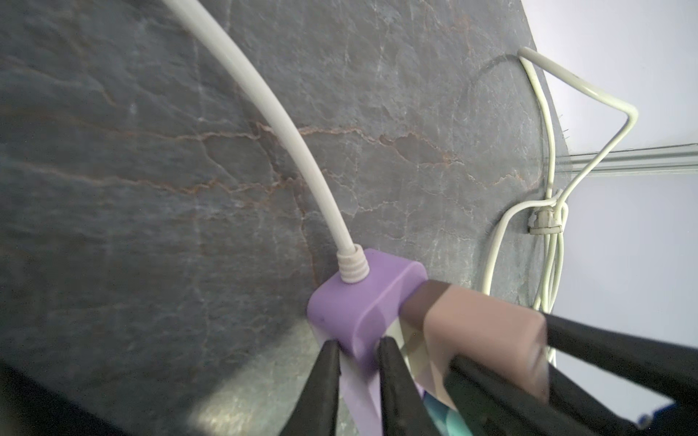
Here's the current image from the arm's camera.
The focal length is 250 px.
Scanning sideways across the image, starting from which edge, right or left, would the pink plug located at (484, 328) turn up sooner?
Answer:
Right.
Would the pink plug located at (484, 328) be cut away before the middle if you cropped the photo bit by bit from its left side?
Answer:
No.
